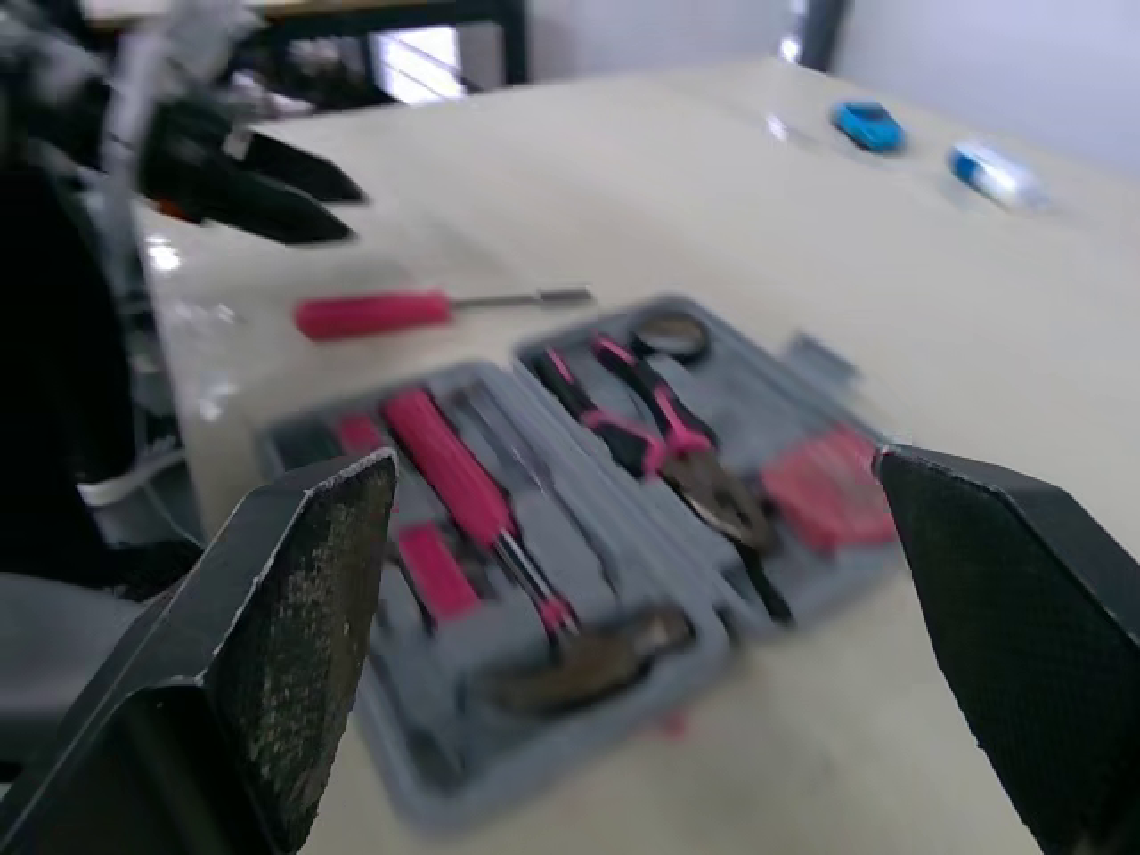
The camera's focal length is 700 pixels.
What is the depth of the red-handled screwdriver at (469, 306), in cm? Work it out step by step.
Actual span ≈ 17.5 cm
Opposite edges: (296, 322), (591, 295)
Span in pixels = √((591 − 296)² + (322 − 295)²) = 296 px
Distance = focal length × actual span ÷ span in pixels = 700 × 17.5 ÷ 296 = 41.4 cm
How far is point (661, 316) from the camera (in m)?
0.395
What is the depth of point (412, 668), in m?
0.227
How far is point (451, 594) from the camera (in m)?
0.249
